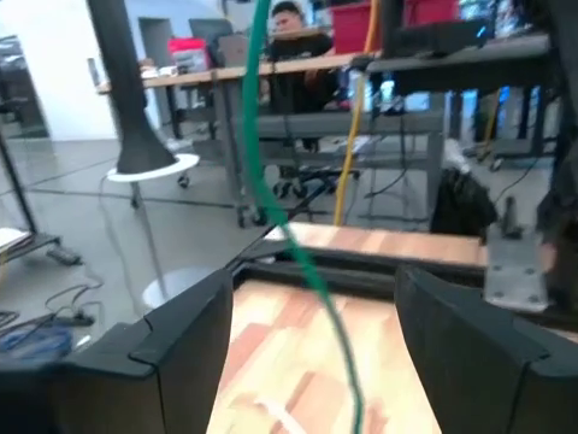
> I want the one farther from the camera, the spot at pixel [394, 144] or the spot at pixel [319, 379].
The spot at pixel [394, 144]
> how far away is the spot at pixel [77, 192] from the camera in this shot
3.78 meters
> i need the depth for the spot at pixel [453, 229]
1.77 meters
